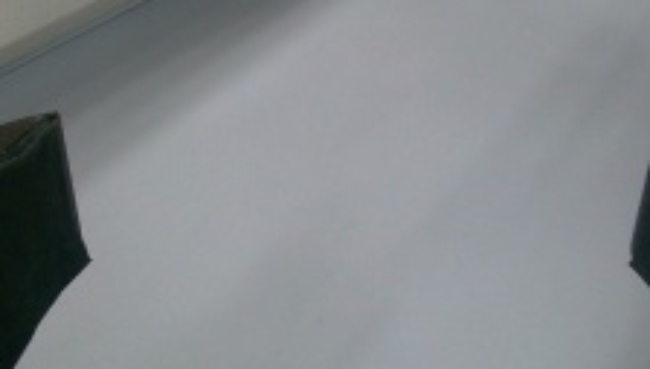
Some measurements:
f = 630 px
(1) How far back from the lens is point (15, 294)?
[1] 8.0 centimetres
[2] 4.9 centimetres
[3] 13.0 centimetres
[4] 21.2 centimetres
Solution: [1] 8.0 centimetres
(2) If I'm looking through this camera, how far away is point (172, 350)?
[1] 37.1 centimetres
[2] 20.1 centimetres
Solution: [2] 20.1 centimetres
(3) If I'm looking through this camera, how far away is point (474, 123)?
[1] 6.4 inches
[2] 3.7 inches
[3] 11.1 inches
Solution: [3] 11.1 inches
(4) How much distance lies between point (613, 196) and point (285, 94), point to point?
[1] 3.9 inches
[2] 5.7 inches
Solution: [2] 5.7 inches
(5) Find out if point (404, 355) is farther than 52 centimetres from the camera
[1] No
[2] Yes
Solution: [1] No
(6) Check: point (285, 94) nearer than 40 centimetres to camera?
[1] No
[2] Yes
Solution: [2] Yes
